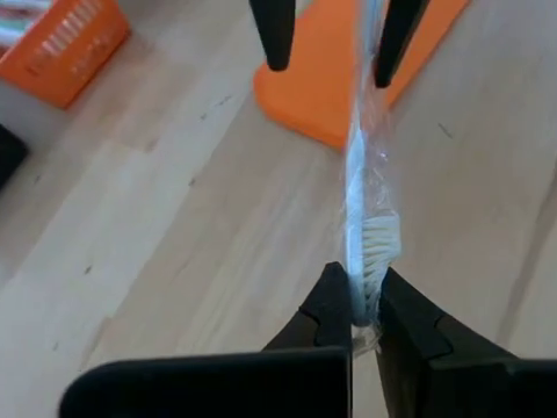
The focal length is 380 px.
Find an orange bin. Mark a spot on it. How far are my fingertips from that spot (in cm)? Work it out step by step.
Where the fingertips would meet: at (360, 278), depth ≈ 11.0 cm
Orange bin: at (50, 64), depth ≈ 27.0 cm
Forward = object depth - fingertip depth = 27.0 - 11.0 = 16.0 cm
Right of the fingertips ≈ -21.0 cm
Down from the fingertips ≈ -12.7 cm
Straight-line distance = √(forward² + right² + down²) = √(16.0² + (-21.0)² + (-12.7)²) = 29.3 cm
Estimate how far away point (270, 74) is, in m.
0.245
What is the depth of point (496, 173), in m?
0.184
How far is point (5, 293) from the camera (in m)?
0.243
